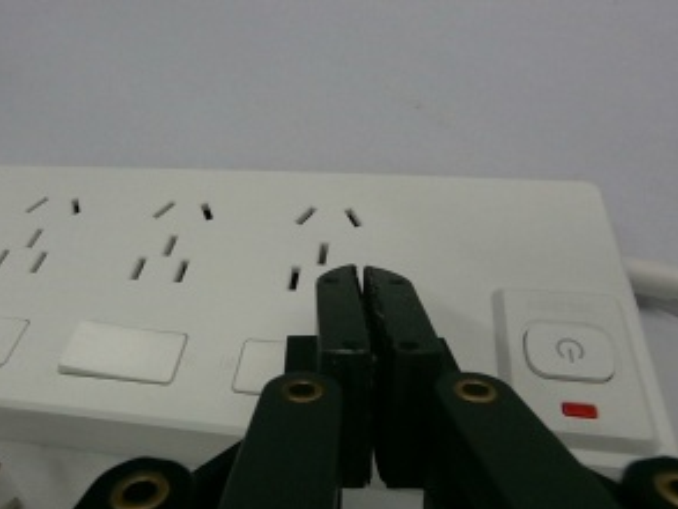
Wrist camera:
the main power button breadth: 0.018 m
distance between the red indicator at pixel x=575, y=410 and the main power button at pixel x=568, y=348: 0.015 m
